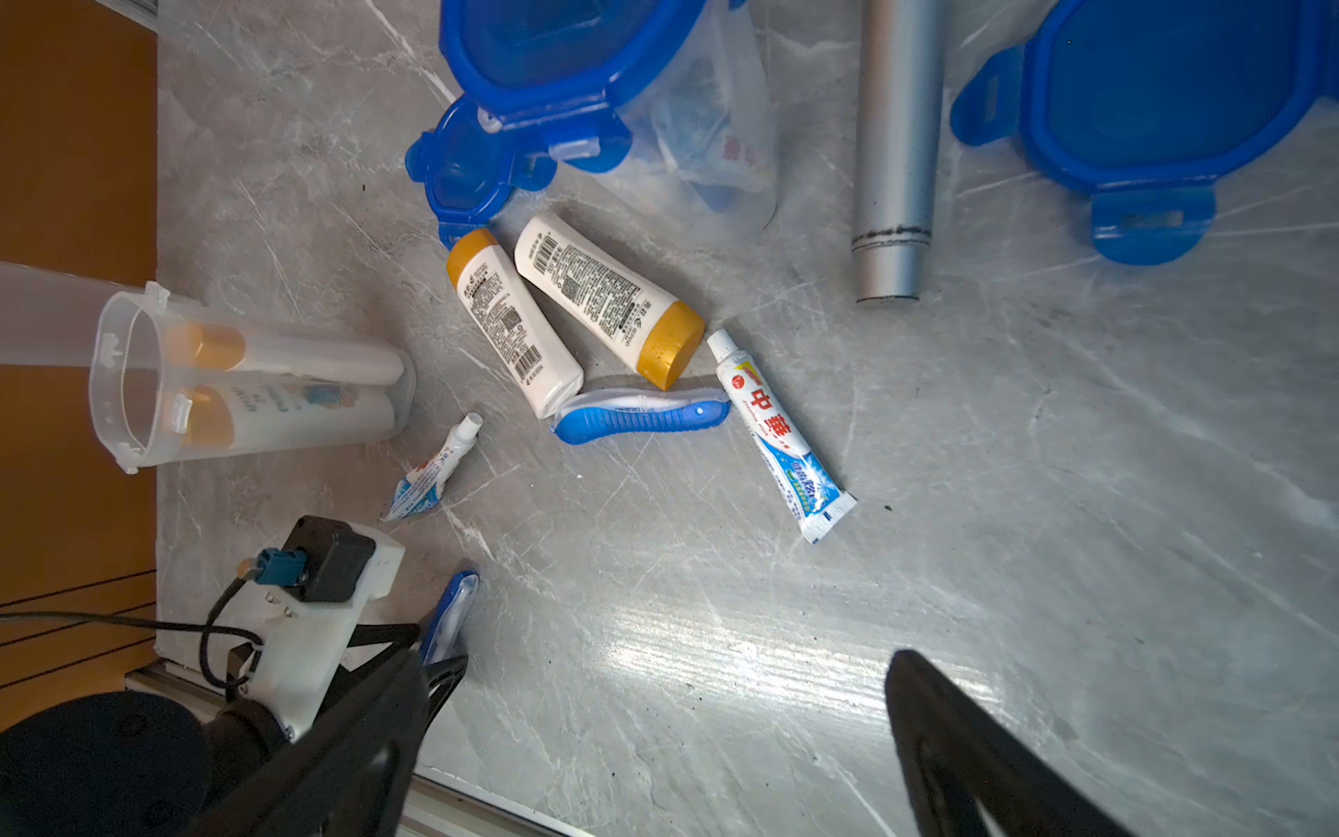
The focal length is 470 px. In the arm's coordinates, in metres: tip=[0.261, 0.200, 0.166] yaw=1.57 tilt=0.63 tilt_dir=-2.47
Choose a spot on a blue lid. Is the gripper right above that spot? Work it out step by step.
Blue lid: pixel (1146, 94)
Where the gripper would land: (786, 522)
Error right in the image ~ 0.131 m
Error up in the image ~ 0.161 m
Image right, in the arm's axes = (cos(yaw), sin(yaw)) = (cos(1.57), sin(1.57)) = (0.001, 1.000)
Image up, in the arm's axes = (-sin(yaw), cos(yaw)) = (-1.000, 0.001)
Move = error right * image right + error up * image up = 0.131 * (0.001, 1.000) + 0.161 * (-1.000, 0.001) = (-0.161, 0.131) m
New position = tip + move = (0.261, 0.200) + (-0.161, 0.131) = (0.100, 0.331) m
Length of the move = sqrt((-0.161)**2 + 0.131**2) = 0.208 m
Lined up (within 0.02 m)? 0.208 >= 0.02, so no
